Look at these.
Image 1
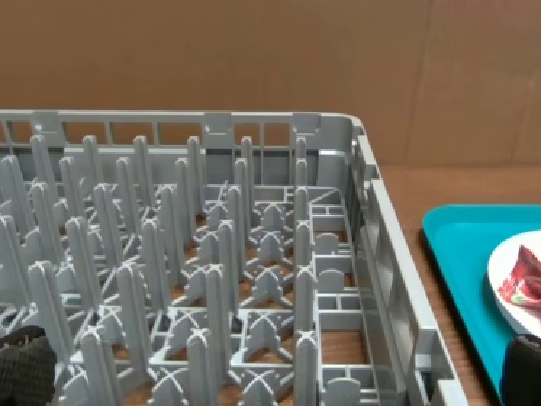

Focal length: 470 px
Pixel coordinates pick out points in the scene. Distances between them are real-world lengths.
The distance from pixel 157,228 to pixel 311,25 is 34 cm.
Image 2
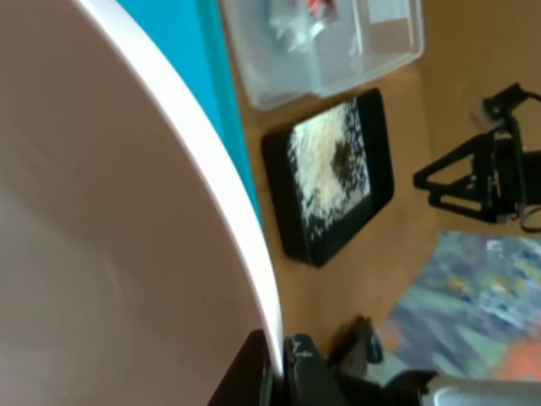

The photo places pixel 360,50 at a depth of 73 cm.
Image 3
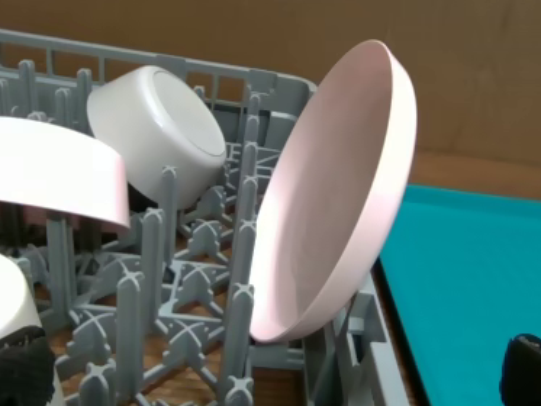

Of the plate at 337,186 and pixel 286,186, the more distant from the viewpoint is pixel 286,186.
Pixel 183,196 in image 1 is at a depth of 43 cm.
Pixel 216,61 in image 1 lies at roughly 57 cm from the camera.
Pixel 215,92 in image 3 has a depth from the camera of 49 cm.
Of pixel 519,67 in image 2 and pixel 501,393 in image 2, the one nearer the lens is pixel 501,393 in image 2.
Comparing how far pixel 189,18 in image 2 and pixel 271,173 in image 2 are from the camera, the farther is pixel 271,173 in image 2.
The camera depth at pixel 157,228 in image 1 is 33 cm.
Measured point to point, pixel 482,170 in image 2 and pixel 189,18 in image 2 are 32 cm apart.
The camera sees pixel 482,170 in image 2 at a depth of 44 cm.
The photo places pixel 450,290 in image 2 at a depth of 116 cm.
